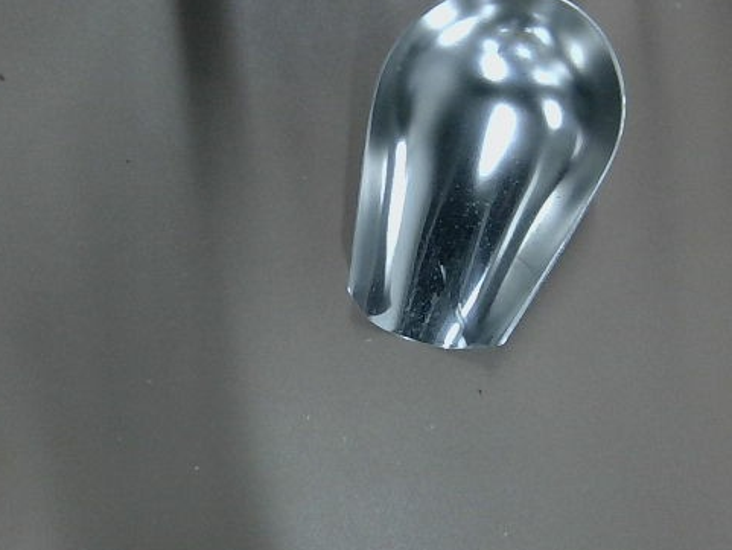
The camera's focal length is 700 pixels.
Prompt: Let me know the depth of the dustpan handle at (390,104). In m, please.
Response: No dustpan handle in view, so I can't say.

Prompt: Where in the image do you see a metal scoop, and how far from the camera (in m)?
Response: (486,174), 0.288 m

